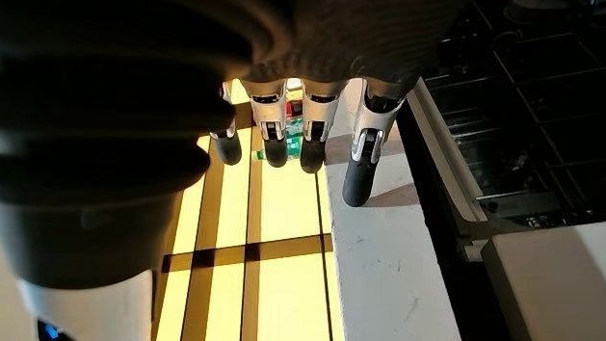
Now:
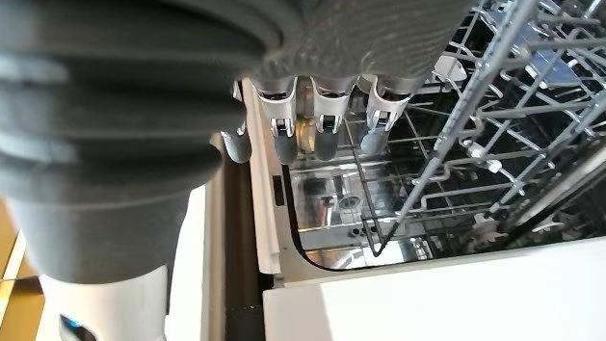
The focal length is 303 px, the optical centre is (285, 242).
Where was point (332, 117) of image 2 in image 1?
moved
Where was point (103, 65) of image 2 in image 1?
on the gripper
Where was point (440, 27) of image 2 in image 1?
on the gripper
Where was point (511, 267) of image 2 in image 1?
out of view
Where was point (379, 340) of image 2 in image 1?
out of view
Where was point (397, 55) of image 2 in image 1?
on the gripper
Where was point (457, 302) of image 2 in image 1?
out of view
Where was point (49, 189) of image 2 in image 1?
moved
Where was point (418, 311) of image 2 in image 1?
out of view
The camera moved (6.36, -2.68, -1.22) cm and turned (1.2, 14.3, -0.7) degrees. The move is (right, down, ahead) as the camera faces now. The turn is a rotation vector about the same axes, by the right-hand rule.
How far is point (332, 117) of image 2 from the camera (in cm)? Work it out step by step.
Match in image 1: it moved, so can't triangulate
Depth by eye ~ 14.9 cm
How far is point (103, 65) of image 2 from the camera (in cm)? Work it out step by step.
Match in image 1: it moves with the camera, so can't triangulate
Depth by eye ~ 4.1 cm
